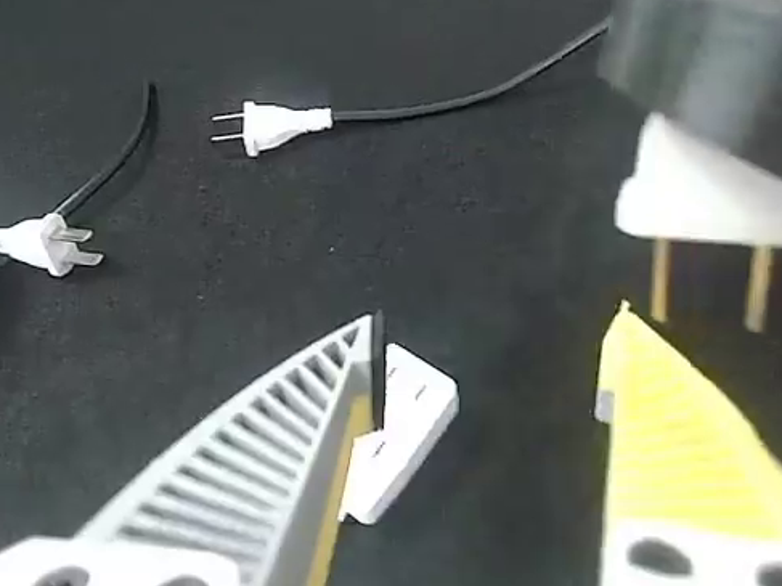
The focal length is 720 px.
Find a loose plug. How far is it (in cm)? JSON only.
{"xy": [281, 127], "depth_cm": 29.1}
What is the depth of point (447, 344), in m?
0.238
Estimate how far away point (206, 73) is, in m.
0.329
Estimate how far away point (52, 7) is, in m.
0.371
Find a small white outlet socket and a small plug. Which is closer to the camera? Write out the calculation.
Small white outlet socket: pixel (400, 431), depth ~ 20.3 cm
Small plug: pixel (50, 243), depth ~ 24.5 cm
Comparison: 20.3 < 24.5
Answer: small white outlet socket
